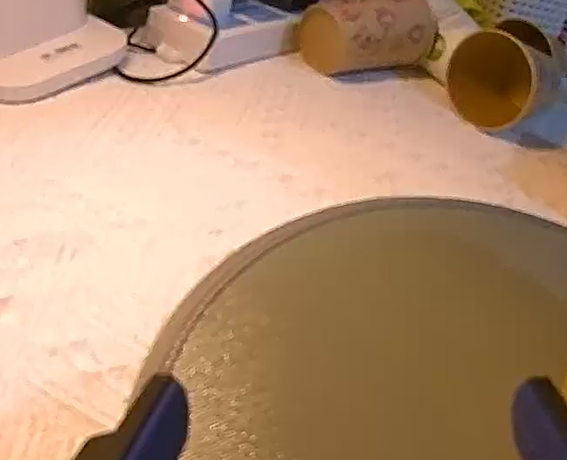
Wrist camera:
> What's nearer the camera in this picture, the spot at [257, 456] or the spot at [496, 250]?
The spot at [257, 456].
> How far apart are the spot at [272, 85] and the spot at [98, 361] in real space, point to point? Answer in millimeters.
Approximately 236 millimeters.
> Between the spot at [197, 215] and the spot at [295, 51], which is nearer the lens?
The spot at [197, 215].
